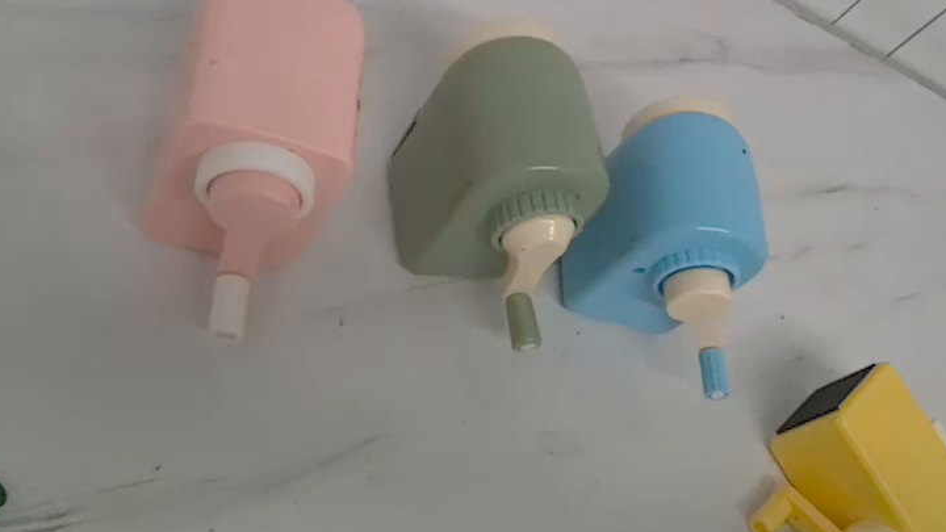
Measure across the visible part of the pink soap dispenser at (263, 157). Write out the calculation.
Real span ≈ 5.3 cm
Endpoints: (169, 132), (348, 181)
Span in the image = √((348 - 169)² + (181 - 132)²) = 186 px
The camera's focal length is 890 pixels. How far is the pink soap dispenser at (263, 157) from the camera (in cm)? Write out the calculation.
Distance = focal length · real span / span in the image = 890 · 5.3 / 186 = 25.4 cm
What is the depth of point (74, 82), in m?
0.314
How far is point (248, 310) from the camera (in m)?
0.311
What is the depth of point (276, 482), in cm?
29.0
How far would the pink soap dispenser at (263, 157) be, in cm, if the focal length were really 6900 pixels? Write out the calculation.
Distance = focal length · real span / span in the image = 6900 · 5.3 / 186 = 196.6 cm
